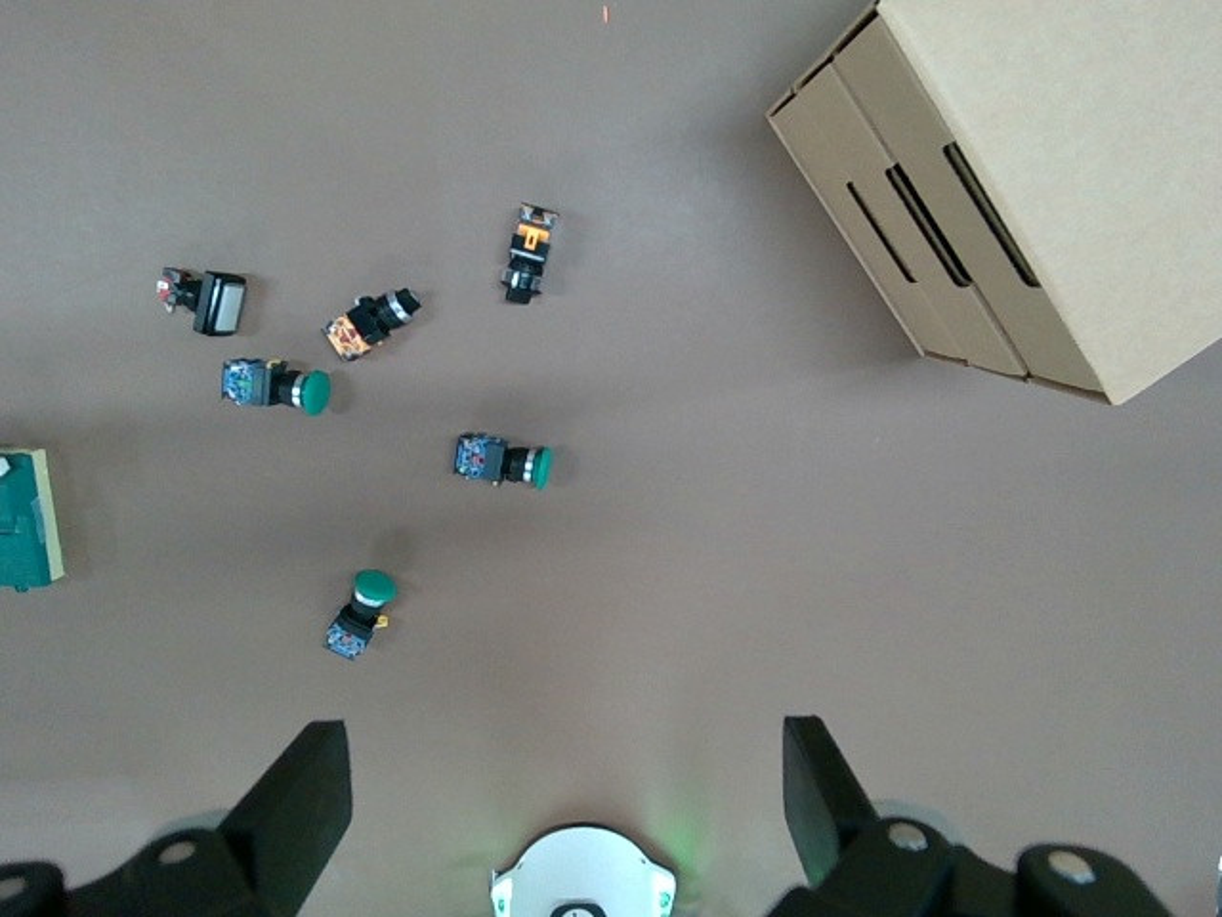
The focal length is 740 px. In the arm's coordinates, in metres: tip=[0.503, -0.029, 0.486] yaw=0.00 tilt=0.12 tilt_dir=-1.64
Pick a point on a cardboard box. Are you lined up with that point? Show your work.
Cardboard box: pixel (1012, 157)
Going straight down, the gripper lands at: (601, 398)
Error right in the picture ≈ 0.209 m
Error up in the picture ≈ 0.156 m
Picture right, in the arm's axes = (cos(yaw), sin(yaw)) = (cos(0.00), sin(0.00)) = (1.000, 0.000)
Picture up, in the arm's axes = (-sin(yaw), cos(yaw)) = (0.000, 1.000)
Move = error right × picture right + error up × picture up = 0.209 × (1.000, 0.000) + 0.156 × (0.000, 1.000) = (0.209, 0.156) m
New position = tip + move = (0.503, -0.029) + (0.209, 0.156) = (0.712, 0.127) m
Distance to move = √(0.209² + 0.156²) = 0.261 m
Lined up (within 0.02 m)? 0.261 ≥ 0.02, so no
